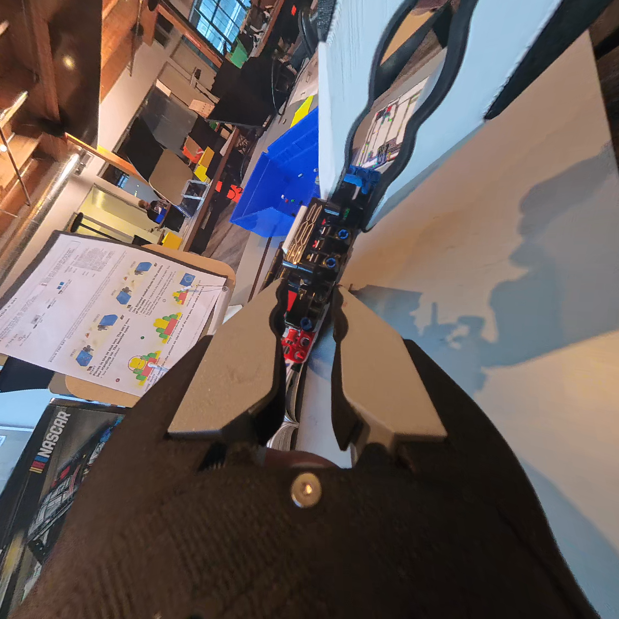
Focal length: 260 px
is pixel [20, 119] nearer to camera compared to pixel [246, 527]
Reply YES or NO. NO
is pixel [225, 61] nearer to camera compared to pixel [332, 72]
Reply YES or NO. NO
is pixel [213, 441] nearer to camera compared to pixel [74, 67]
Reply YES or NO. YES
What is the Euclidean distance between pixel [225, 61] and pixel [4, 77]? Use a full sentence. The direct distance between pixel [225, 61] and pixel [4, 77] works out to 3.59 m.
